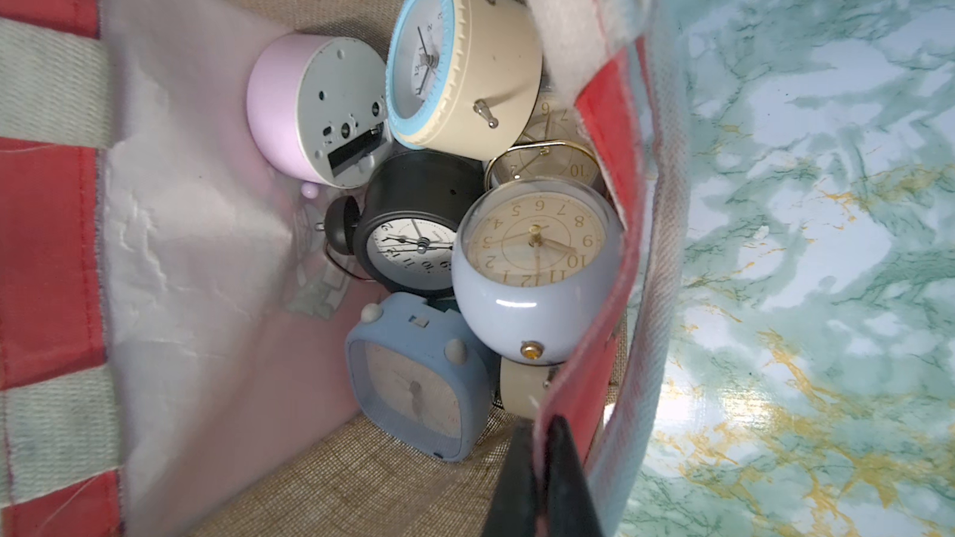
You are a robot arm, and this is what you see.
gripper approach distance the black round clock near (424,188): 0.142 m
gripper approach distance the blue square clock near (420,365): 0.097 m
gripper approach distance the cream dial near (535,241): 0.101 m
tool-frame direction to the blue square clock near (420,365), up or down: down
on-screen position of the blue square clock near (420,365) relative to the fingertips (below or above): above
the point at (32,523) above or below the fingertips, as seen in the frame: below
